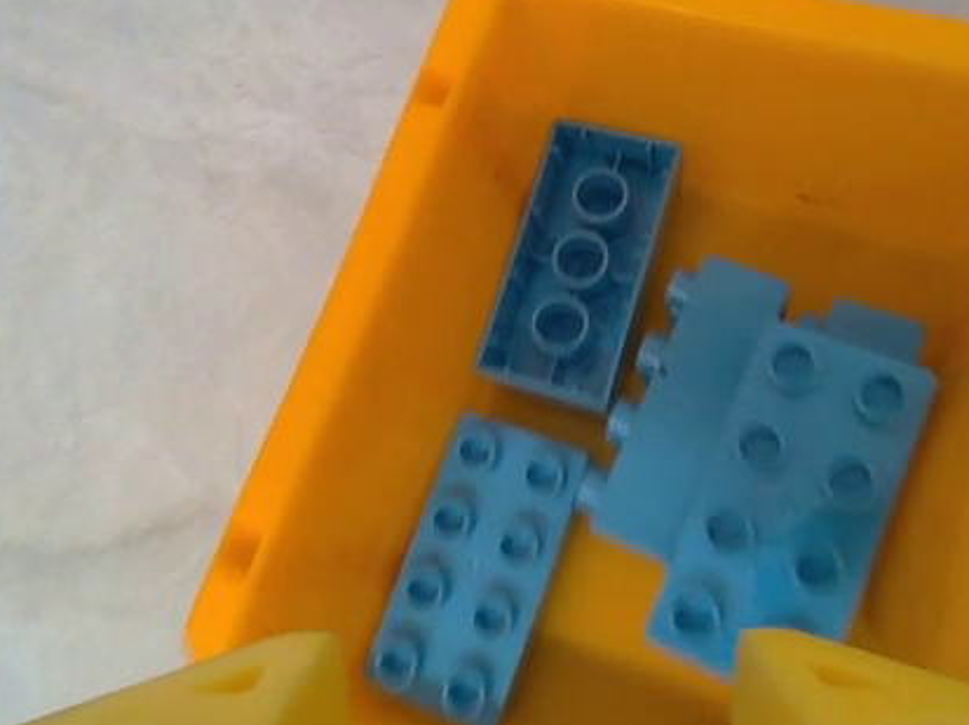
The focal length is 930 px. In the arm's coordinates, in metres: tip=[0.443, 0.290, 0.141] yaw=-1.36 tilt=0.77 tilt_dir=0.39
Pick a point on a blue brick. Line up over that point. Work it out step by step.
Blue brick: pixel (482, 552)
Where the gripper would land: (628, 641)
Error right in the picture ≈ -0.030 m
Error up in the picture ≈ 0.019 m
Picture right, in the arm's axes = (cos(yaw), sin(yaw)) = (cos(-1.36), sin(-1.36)) = (0.209, -0.978)
Picture up, in the arm's axes = (-sin(yaw), cos(yaw)) = (0.978, 0.209)
Move = error right × picture right + error up × picture up = -0.030 × (0.209, -0.978) + 0.019 × (0.978, 0.209) = (0.012, 0.033) m
Goal = tip + move = (0.443, 0.290) + (0.012, 0.033) = (0.455, 0.323) m
Length of the move = √(0.012² + 0.033²) = 0.035 m
Lined up before moving (within 0.02 m)? 0.035 ≥ 0.02, so no
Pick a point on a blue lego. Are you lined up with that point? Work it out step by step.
Blue lego: pixel (583, 256)
Where the gripper would land: (628, 641)
Error right in the picture ≈ -0.005 m
Error up in the picture ≈ 0.085 m
Picture right, in the arm's axes = (cos(yaw), sin(yaw)) = (cos(-1.36), sin(-1.36)) = (0.209, -0.978)
Picture up, in the arm's axes = (-sin(yaw), cos(yaw)) = (0.978, 0.209)
Move = error right × picture right + error up × picture up = -0.005 × (0.209, -0.978) + 0.085 × (0.978, 0.209) = (0.082, 0.023) m
Goal = tip + move = (0.443, 0.290) + (0.082, 0.023) = (0.525, 0.313) m
Length of the move = √(0.082² + 0.023²) = 0.085 m
Lined up (within 0.02 m)? 0.085 ≥ 0.02, so no
